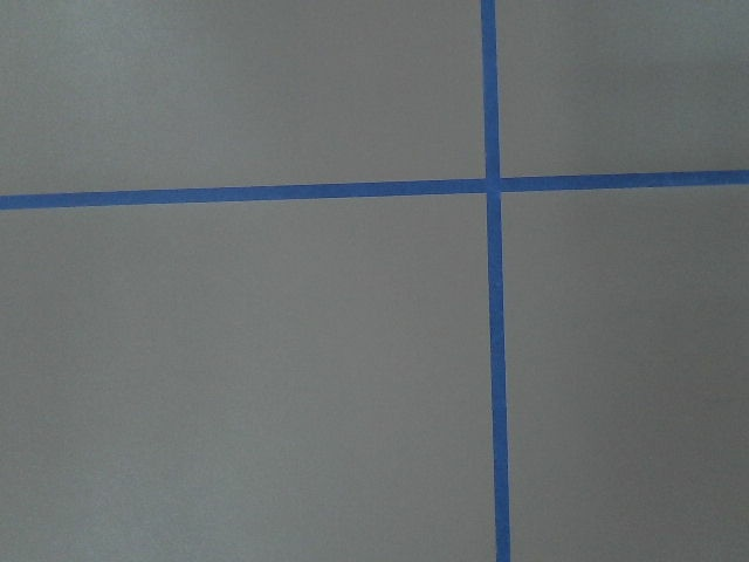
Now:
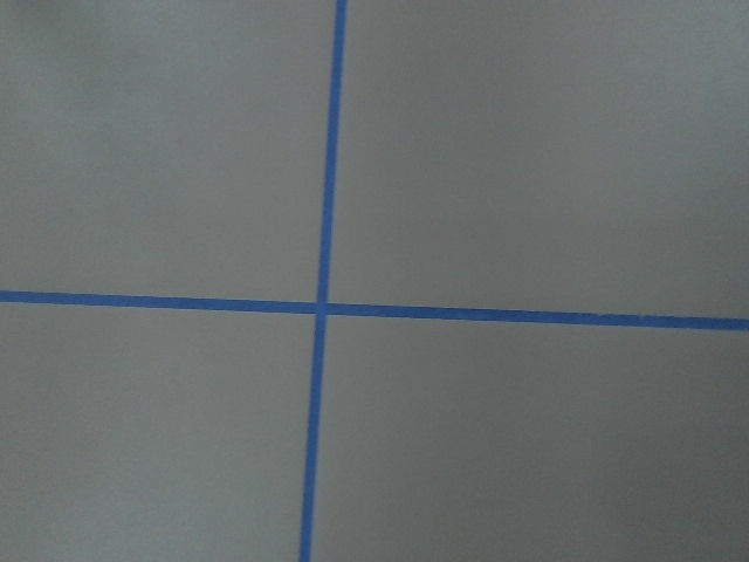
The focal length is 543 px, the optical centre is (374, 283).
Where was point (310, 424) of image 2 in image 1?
[489, 328]
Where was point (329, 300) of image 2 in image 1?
[502, 175]
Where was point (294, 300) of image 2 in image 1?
[457, 177]
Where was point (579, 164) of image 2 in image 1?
out of view
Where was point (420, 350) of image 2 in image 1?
[622, 228]
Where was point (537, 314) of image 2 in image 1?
out of view
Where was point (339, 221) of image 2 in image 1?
[509, 73]
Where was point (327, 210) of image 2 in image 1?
[491, 59]
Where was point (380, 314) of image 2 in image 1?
[569, 187]
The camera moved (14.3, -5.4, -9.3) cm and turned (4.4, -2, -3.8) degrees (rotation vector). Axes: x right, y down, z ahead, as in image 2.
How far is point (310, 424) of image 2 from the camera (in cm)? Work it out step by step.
In image 1: (489, 328)
Lens distortion: small
Without the rotation = (489, 328) rotated by (-4.4, 2, 3.8) degrees = (506, 379)
Disparity in x = 506 - 310 = 196 px
Pixels from centre = 506 - 374 = 132 px
Depth = (focal length * move right - pixels from centre * move ahead) / disparity = (543 * 14.3 - 132 * (-9.3)) / 196 = (7764.9 - (-1227.6)) / 196 = 8992.5 / 196 = 45.9 cm
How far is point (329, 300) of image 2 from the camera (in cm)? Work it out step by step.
In image 1: (502, 175)
Lens distortion: small
Without the rotation = (502, 175) rotated by (-4.4, 2, 3.8) degrees = (526, 226)
Disparity in x = 526 - 329 = 197 px
Pixels from centre = 526 - 374 = 152 px
Depth = (focal length * move right - pixels from centre * move ahead) / disparity = (543 * 14.3 - 152 * (-9.3)) / 197 = (7764.9 - (-1413.6)) / 197 = 9178.5 / 197 = 46.6 cm
